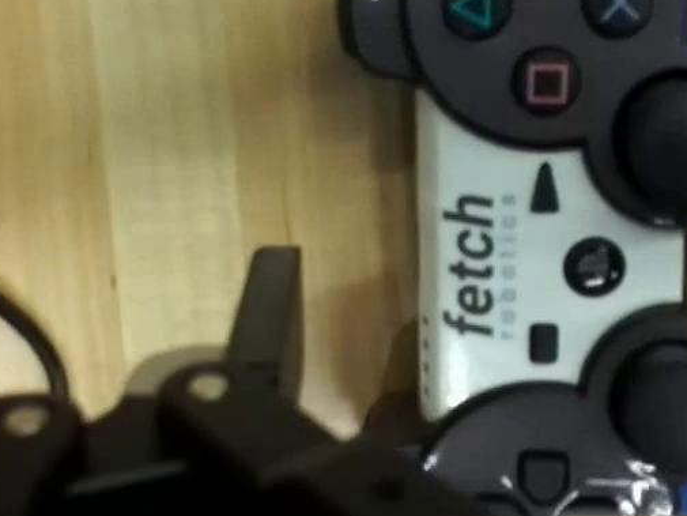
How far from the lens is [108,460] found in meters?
0.113

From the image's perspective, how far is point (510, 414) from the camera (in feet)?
0.571

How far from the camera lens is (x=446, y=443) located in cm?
17.8

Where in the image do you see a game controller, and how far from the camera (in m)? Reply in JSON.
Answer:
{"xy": [551, 266], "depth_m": 0.169}

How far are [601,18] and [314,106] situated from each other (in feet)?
0.239

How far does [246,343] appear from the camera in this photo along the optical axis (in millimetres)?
127

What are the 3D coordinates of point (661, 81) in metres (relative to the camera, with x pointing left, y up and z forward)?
(-0.051, 0.028, 0.155)

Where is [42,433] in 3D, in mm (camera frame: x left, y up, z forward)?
(31, -18, 106)

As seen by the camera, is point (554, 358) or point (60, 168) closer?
point (554, 358)

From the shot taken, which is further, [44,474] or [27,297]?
[27,297]

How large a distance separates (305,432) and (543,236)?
0.075m

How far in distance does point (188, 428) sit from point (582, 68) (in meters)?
0.088

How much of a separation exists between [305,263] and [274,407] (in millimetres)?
106

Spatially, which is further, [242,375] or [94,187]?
[94,187]

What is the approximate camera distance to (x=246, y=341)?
0.419 ft

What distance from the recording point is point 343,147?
0.212m

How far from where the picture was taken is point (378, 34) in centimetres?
16.3

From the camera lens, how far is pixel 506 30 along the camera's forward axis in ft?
0.513
